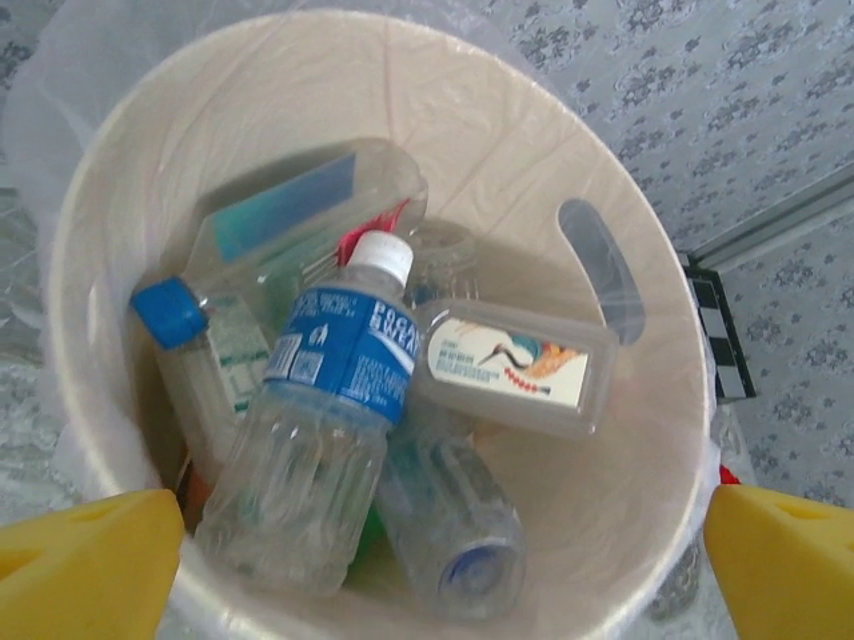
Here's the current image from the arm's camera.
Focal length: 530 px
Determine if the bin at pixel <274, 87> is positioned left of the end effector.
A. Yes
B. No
A
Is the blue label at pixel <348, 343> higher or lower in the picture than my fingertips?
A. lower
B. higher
B
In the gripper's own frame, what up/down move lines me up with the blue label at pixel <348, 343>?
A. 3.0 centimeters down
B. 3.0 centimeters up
A
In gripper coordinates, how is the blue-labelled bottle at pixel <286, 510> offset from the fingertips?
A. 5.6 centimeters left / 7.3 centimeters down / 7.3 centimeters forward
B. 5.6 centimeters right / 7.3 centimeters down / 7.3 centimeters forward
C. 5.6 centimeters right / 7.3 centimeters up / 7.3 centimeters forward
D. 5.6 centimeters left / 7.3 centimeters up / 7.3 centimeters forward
A
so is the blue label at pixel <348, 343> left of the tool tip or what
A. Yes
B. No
A
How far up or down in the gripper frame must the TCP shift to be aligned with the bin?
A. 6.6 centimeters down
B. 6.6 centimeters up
B
